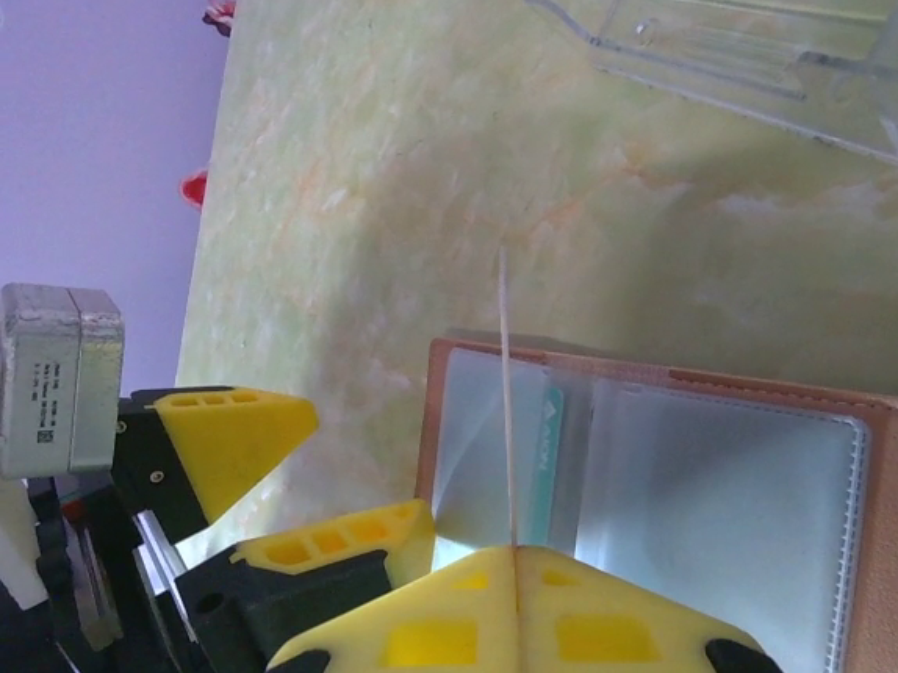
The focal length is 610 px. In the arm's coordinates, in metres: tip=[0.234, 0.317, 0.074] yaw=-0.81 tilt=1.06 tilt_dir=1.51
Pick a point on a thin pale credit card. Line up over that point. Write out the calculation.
Thin pale credit card: pixel (506, 401)
Spot straight below the gripper: (728, 552)
Gap right in the picture ≈ -0.065 m
Gap up in the picture ≈ 0.041 m
Picture right, in the arm's axes = (cos(yaw), sin(yaw)) = (cos(-0.81), sin(-0.81)) = (0.689, -0.724)
Picture up, in the arm's axes = (-sin(yaw), cos(yaw)) = (0.724, 0.689)
Move = gap right · picture right + gap up · picture up = -0.065 · (0.689, -0.724) + 0.041 · (0.724, 0.689) = (-0.015, 0.075) m
Target = tip + move = (0.234, 0.317) + (-0.015, 0.075) = (0.219, 0.392) m
Distance to move = √((-0.015)² + 0.075²) = 0.076 m
Lined up before the move (within 0.02 m)? 0.076 ≥ 0.02, so no
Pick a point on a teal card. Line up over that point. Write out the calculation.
Teal card: pixel (543, 460)
Spot straight below the gripper: (728, 552)
Gap right in the picture ≈ -0.052 m
Gap up in the picture ≈ 0.022 m
Picture right, in the arm's axes = (cos(yaw), sin(yaw)) = (cos(-0.81), sin(-0.81)) = (0.689, -0.724)
Picture up, in the arm's axes = (-sin(yaw), cos(yaw)) = (0.724, 0.689)
Move = gap right · picture right + gap up · picture up = -0.052 · (0.689, -0.724) + 0.022 · (0.724, 0.689) = (-0.020, 0.053) m
Target = tip + move = (0.234, 0.317) + (-0.020, 0.053) = (0.214, 0.370) m
Distance to move = √((-0.020)² + 0.053²) = 0.057 m
Lined up before the move (within 0.02 m)? 0.057 ≥ 0.02, so no
